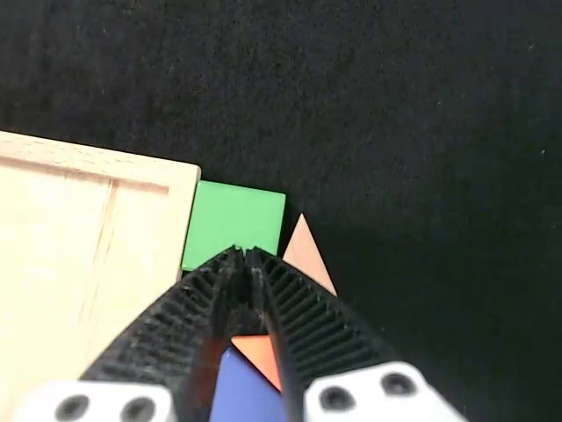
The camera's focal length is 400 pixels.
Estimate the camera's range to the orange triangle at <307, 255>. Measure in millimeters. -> About 156 mm.
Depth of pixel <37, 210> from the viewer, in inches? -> About 6.4 in.
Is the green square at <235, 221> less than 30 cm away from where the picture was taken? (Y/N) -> Y.
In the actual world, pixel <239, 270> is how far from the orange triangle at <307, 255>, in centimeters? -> About 3.9 cm.
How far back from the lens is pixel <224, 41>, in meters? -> About 0.176 m.
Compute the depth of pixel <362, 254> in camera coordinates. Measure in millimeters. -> About 164 mm.
